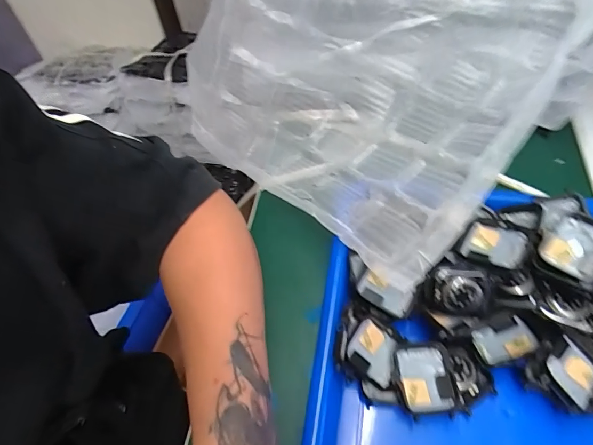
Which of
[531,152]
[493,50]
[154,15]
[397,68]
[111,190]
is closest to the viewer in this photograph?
[111,190]

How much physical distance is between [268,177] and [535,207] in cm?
22.5

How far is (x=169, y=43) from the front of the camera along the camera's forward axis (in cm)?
118.3

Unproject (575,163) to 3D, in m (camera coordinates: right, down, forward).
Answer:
(0.277, -0.059, 0.399)

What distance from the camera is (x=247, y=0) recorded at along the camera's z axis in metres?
0.35

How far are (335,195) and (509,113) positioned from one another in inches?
5.63

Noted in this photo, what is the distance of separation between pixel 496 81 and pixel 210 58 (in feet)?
0.89

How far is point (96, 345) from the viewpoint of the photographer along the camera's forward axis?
326 mm

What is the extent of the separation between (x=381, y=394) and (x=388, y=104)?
253 mm

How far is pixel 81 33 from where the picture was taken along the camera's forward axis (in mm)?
1247

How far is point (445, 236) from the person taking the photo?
271 mm

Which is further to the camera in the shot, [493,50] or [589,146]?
[589,146]

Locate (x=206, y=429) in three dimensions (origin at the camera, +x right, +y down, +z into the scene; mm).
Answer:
(-43, 98, 190)

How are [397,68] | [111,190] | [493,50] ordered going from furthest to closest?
[397,68] → [493,50] → [111,190]

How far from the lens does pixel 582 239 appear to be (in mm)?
278

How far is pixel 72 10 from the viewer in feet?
3.92

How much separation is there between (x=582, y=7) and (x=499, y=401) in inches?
11.15

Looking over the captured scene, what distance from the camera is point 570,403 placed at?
0.23 metres

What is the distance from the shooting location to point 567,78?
0.34m

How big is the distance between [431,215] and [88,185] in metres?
0.23

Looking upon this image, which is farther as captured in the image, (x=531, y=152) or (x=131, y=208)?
(x=531, y=152)

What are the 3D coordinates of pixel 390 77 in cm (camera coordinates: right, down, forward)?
(8.7, -13.5, 37.2)

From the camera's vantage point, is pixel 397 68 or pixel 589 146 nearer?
pixel 397 68
